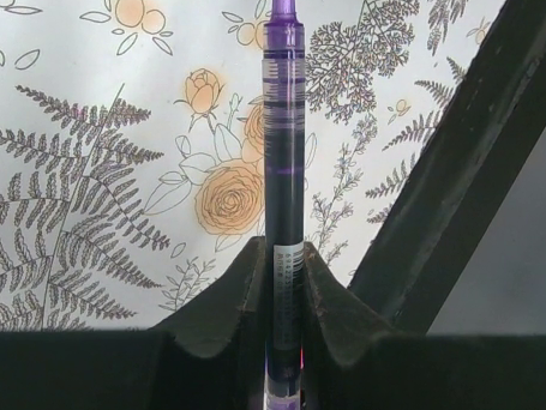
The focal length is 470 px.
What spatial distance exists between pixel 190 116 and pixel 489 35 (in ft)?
0.674

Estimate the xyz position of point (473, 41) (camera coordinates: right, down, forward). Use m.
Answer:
(0.124, -0.102, 0.285)

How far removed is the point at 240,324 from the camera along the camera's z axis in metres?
0.082

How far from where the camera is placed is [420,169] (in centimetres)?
30.6

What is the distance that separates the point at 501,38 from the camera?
0.984ft

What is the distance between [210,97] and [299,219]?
0.360ft

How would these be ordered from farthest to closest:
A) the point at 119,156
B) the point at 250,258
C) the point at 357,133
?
the point at 357,133 > the point at 119,156 > the point at 250,258

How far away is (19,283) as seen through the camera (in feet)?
0.643

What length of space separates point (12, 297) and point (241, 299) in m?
0.144

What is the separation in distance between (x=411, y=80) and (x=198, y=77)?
13.3 cm

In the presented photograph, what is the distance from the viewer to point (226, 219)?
0.239 meters

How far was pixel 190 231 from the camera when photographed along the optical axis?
0.230 metres

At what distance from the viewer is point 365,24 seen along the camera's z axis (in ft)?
0.778

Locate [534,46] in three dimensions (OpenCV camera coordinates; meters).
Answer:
(0.184, -0.112, 0.321)

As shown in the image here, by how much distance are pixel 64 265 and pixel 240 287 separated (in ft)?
0.429

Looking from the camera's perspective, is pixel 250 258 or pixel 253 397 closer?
pixel 253 397

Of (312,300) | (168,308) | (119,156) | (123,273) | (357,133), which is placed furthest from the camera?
(357,133)

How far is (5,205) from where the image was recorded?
0.595 ft

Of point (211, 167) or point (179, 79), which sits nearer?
point (179, 79)

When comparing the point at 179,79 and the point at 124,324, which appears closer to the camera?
the point at 179,79

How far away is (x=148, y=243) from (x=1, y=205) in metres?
0.063

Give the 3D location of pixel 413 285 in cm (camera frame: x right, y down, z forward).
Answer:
(10.6, 6.1, 35.4)

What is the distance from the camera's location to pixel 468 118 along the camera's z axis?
0.315m
